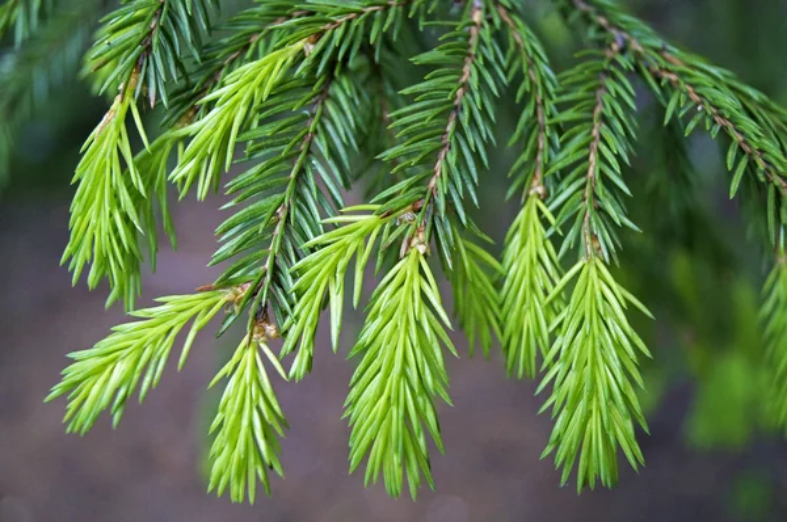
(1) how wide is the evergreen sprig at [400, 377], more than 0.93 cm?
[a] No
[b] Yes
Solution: b
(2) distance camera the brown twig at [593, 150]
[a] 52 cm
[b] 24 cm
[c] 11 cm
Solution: b
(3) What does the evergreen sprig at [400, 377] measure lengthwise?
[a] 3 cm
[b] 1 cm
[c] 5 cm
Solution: c
